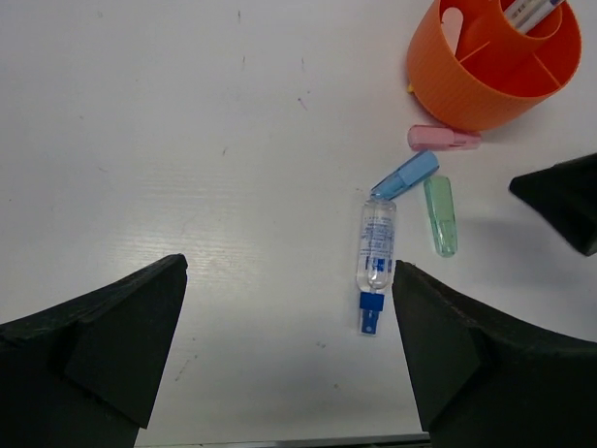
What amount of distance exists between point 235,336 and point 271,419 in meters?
0.081

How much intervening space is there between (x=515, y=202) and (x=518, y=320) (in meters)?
0.390

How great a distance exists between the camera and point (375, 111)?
0.418m

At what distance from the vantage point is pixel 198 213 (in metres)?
0.368

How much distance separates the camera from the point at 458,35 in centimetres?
37.4

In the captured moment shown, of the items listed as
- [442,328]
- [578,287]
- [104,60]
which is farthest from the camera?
[578,287]

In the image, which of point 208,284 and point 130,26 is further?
point 130,26

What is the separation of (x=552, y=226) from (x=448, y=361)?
8.93 inches

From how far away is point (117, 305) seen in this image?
9.6cm

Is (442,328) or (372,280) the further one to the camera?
(372,280)

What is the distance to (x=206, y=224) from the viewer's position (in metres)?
0.368

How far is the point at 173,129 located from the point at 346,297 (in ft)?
0.785

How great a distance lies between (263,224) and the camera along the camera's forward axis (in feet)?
1.233

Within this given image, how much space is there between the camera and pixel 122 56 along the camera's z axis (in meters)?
0.388

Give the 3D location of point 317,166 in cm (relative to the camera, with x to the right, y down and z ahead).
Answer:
(2.0, -6.0, 39.6)

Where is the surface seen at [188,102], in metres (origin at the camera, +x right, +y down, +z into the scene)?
(-0.112, -0.124, 0.389)

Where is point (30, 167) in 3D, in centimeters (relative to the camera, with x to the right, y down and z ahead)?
(-25.0, -5.3, 35.4)

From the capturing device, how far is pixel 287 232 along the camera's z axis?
37.8cm

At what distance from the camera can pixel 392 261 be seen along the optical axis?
38.7 centimetres

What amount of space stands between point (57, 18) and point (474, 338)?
0.476 m

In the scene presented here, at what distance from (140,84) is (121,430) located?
36.4cm

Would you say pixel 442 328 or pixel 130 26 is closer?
pixel 442 328

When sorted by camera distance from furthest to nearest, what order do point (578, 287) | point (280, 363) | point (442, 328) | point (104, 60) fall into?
point (578, 287), point (104, 60), point (280, 363), point (442, 328)
